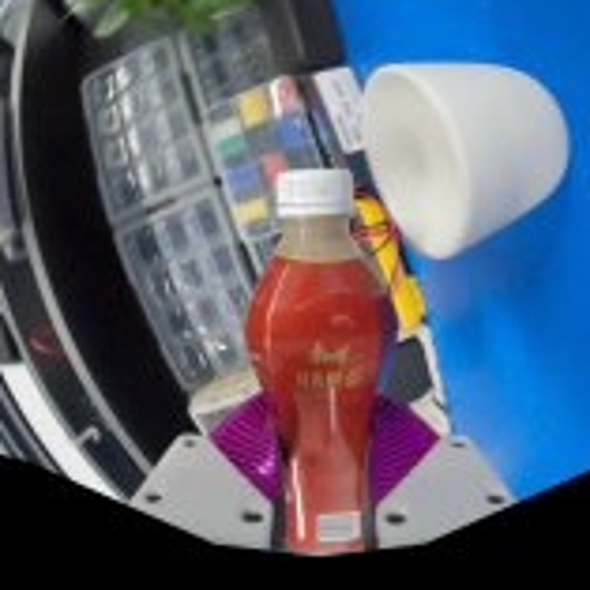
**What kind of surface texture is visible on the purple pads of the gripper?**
Parallel ridges

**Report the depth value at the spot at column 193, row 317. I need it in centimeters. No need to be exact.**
49

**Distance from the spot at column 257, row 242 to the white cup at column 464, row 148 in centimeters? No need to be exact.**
40

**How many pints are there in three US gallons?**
24 pints

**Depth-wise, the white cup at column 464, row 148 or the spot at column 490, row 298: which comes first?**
white cup at column 464, row 148

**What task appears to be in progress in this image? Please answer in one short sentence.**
A gripper appears to be grasping or holding a bottle.

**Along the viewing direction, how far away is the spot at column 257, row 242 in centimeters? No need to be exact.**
47

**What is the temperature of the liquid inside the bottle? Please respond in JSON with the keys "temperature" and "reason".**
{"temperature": null, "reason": "The temperature of the liquid cannot be determined from a photograph."}

